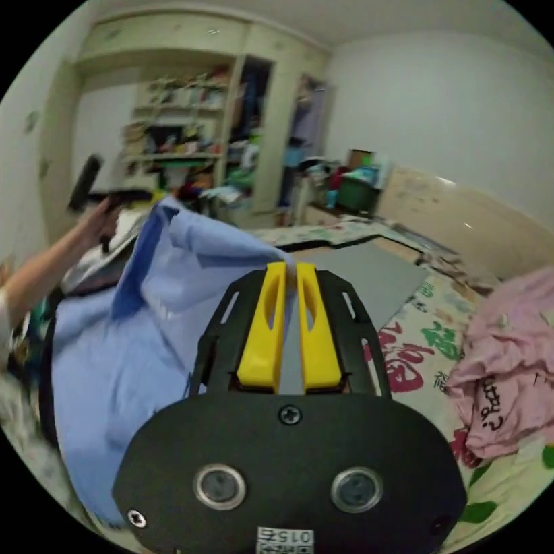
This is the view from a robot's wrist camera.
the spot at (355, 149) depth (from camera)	2.72 metres
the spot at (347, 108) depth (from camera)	2.59 metres
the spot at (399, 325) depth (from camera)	0.74 metres
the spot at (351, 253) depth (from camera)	1.40 metres
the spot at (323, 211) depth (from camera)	2.61 metres
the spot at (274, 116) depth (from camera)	2.90 metres
